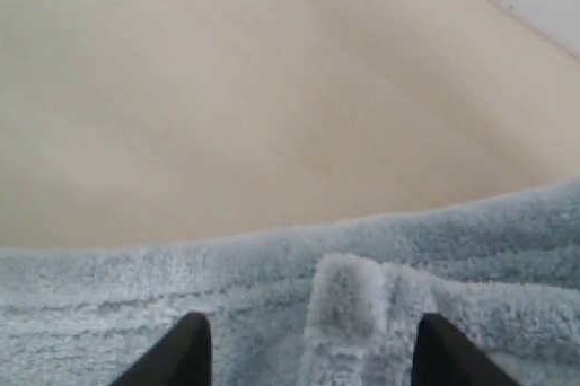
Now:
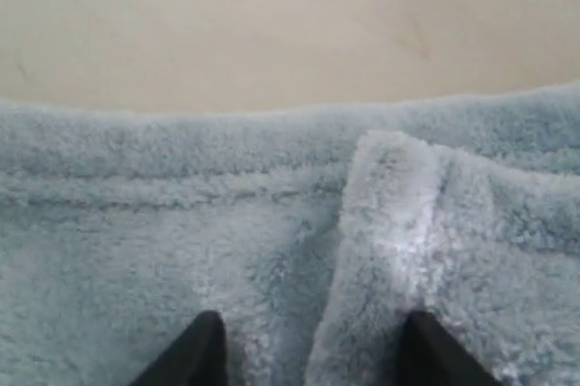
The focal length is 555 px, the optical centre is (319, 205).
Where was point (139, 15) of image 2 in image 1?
[102, 155]
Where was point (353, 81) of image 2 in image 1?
[295, 203]
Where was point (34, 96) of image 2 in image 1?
[6, 236]
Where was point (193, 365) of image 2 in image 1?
on the gripper
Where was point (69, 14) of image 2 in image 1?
[37, 158]
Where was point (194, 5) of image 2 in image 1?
[151, 143]
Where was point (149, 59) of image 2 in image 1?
[112, 194]
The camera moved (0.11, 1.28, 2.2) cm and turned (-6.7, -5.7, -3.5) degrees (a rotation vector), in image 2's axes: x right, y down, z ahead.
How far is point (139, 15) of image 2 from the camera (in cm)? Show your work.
Same point in image 1: (102, 155)
Lens distortion: small
With the camera's turn undone = (102, 155) rotated by (6.7, 5.7, 3.5) degrees = (165, 80)
Parallax in y = 80 - 15 = 65 px
Pixels from centre = 80 - 205 = -125 px
Depth = (focal length * move down - pixels from centre * move ahead) / parallax = (555 * 1.28 - (-125) * 2.2) / 65 = (710.4 - (-275)) / 65 = 985.4 / 65 = 15.2 cm
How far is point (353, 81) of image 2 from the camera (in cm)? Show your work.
Same point in image 1: (295, 203)
Lens distortion: small
With the camera's turn undone = (295, 203) rotated by (6.7, 5.7, 3.5) degrees = (352, 138)
Parallax in y = 138 - 81 = 57 px
Pixels from centre = 138 - 205 = -67 px
Depth = (focal length * move down - pixels from centre * move ahead) / parallax = (555 * 1.28 - (-67) * 2.2) / 57 = (710.4 - (-147.4)) / 57 = 857.8 / 57 = 15.0 cm
